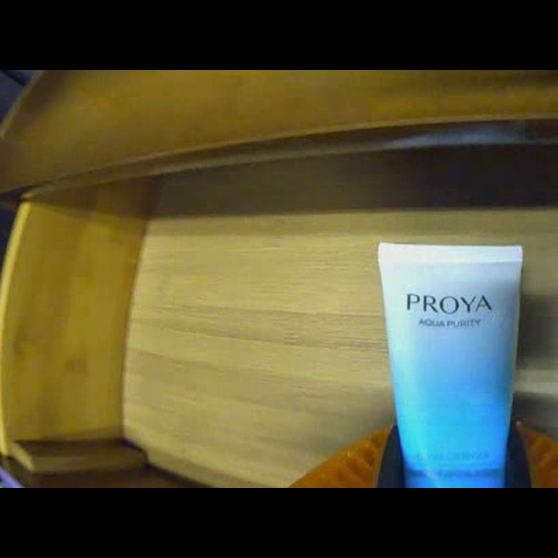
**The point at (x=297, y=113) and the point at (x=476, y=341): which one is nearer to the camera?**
The point at (x=476, y=341).

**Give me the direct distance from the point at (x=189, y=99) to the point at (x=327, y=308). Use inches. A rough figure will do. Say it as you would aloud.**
Five inches.

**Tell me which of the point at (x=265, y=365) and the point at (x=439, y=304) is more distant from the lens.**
The point at (x=265, y=365).

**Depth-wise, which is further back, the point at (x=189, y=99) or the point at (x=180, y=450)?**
The point at (x=180, y=450).

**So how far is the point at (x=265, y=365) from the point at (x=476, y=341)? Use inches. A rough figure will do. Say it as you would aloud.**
Six inches.

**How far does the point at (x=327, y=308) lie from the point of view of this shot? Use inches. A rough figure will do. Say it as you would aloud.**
Nine inches.

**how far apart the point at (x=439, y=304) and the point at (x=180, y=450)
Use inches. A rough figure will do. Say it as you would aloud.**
Nine inches.

